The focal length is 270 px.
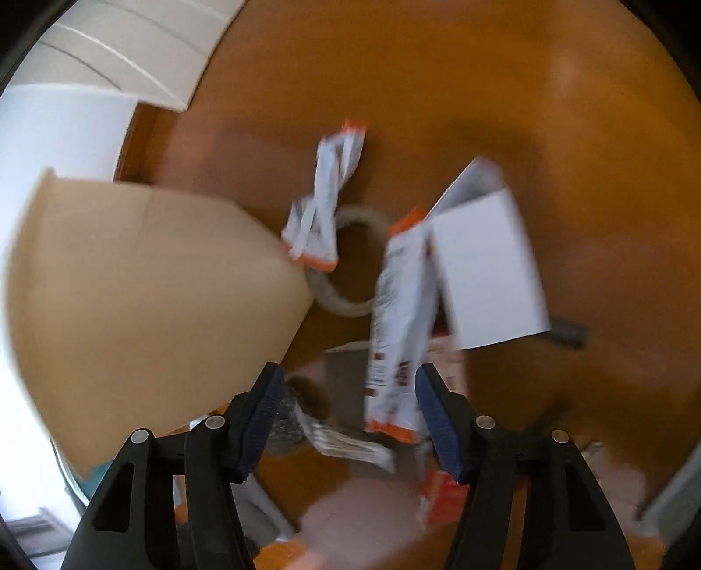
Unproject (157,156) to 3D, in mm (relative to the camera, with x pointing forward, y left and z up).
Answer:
(429, 424, 318)

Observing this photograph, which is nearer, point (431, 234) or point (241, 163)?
point (431, 234)

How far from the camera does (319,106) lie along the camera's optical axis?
8.81 inches

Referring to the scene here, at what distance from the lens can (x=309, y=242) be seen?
0.688ft

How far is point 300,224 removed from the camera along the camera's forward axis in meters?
0.213

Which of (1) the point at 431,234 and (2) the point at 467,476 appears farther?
(1) the point at 431,234

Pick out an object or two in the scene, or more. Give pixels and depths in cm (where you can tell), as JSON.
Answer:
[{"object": "orange-and-white sachet", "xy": [394, 333]}, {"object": "floor", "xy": [438, 87], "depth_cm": 16.8}]

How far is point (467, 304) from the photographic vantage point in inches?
5.24

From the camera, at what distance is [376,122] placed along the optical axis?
7.83 inches

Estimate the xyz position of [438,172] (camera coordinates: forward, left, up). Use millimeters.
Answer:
(182, -68, 96)

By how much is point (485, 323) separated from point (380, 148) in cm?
16.2

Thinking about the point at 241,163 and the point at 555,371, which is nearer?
the point at 555,371

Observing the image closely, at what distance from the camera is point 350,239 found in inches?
8.79

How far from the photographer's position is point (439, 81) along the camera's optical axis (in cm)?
16.6

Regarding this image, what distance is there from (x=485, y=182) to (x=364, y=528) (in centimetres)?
38.4

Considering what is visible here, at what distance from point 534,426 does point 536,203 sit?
0.559 feet

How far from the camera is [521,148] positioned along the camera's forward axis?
0.147 m

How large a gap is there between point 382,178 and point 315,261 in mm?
87
